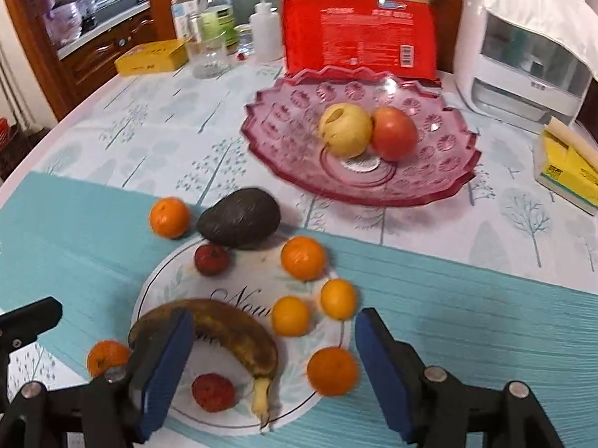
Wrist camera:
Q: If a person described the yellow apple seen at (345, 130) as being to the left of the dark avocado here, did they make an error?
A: yes
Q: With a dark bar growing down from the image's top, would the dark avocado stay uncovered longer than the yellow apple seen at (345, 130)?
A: yes
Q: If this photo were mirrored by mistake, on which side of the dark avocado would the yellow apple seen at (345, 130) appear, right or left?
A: left
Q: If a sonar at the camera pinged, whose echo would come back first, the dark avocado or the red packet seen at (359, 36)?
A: the dark avocado
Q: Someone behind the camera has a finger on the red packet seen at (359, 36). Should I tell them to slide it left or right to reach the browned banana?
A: left
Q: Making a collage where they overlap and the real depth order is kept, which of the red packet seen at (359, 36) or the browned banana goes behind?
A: the red packet
